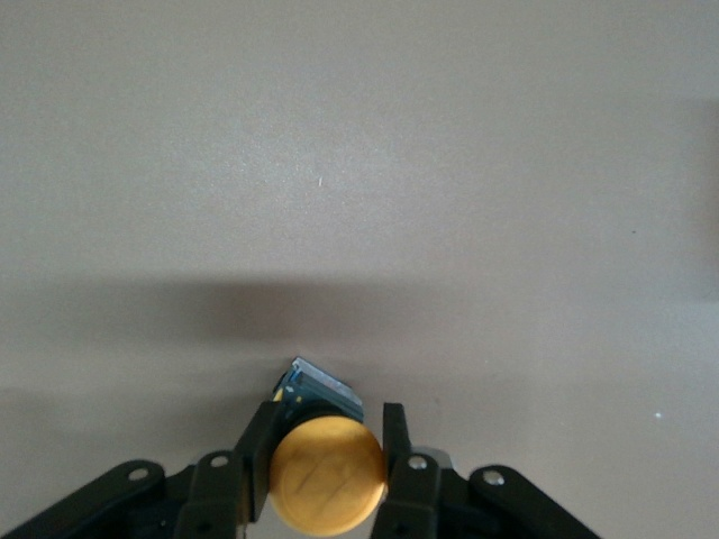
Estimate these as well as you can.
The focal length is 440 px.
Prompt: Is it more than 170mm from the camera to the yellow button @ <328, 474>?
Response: No

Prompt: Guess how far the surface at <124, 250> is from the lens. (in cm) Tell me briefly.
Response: The estimated depth of the surface at <124, 250> from the camera is 19.5cm.

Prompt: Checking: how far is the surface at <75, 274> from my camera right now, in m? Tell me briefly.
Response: The surface at <75, 274> appears at a camera distance of 0.192m.

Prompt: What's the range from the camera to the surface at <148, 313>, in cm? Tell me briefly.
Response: From the viewpoint of this photo, the surface at <148, 313> is 19.8cm away.

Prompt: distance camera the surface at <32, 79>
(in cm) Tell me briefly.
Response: In camera coordinates, the surface at <32, 79> has a depth of 18.5cm.

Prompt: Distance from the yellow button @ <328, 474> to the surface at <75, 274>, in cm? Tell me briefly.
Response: A straight line from the surface at <75, 274> to the yellow button @ <328, 474> would be 14.5cm long.

